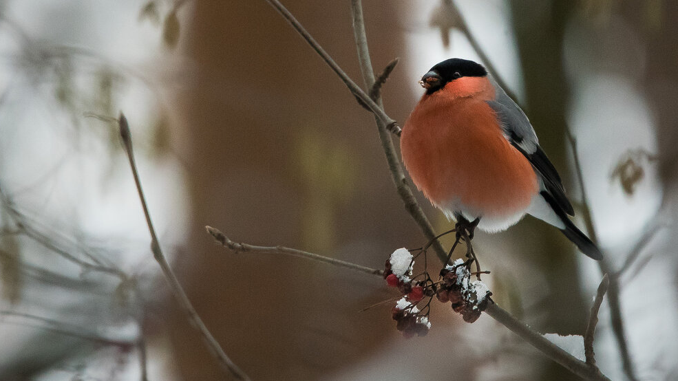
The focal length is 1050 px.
true distance the point at (467, 178) to the berry cluster at (429, 289) (mm): 152
the berry cluster at (429, 289) range from camera (mm): 587
distance between the point at (77, 307) and the point at (55, 126) (mm): 146
closer: the point at (55, 126) or the point at (512, 166): point at (512, 166)
